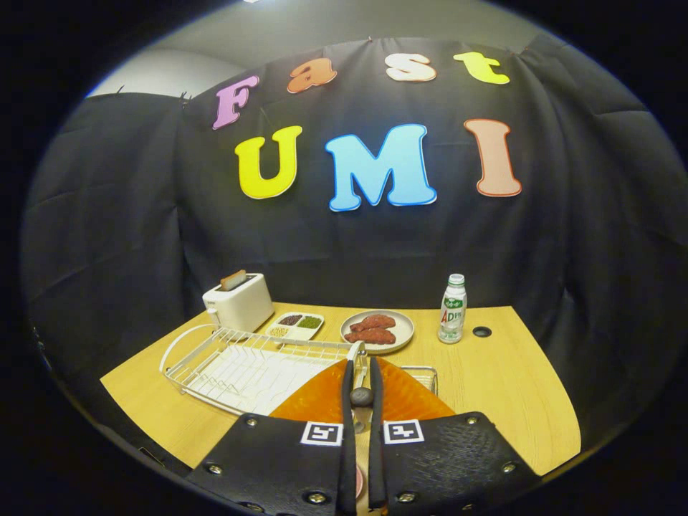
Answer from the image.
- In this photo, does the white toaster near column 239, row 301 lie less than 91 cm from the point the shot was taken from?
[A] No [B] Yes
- B
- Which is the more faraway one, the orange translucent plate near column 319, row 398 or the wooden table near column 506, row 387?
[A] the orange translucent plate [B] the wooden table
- B
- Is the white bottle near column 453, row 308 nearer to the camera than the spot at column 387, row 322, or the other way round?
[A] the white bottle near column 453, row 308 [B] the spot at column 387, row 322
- A
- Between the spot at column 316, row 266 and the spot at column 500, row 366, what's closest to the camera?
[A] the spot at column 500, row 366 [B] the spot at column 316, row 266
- A
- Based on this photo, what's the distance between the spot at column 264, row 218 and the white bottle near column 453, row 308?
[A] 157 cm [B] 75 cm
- B
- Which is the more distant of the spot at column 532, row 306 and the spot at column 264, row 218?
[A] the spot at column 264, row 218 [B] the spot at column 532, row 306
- A
